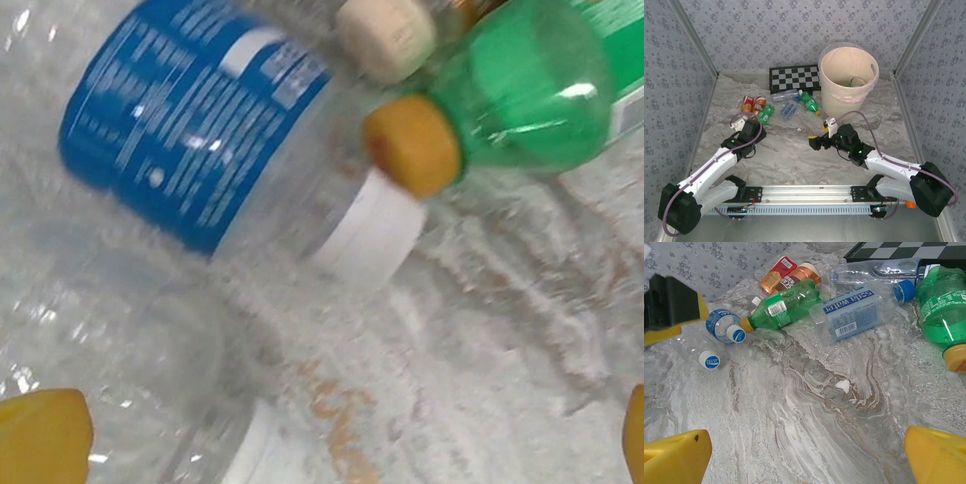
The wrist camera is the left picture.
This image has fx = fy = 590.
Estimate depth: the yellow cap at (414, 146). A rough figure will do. 16cm
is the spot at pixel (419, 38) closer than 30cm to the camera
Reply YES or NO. YES
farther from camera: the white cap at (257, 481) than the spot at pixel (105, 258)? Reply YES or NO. NO
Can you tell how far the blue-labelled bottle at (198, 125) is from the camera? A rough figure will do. 13cm
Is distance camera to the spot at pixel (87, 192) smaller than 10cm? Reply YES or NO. NO
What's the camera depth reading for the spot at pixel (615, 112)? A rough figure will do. 17cm
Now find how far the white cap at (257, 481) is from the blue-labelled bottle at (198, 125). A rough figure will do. 8cm
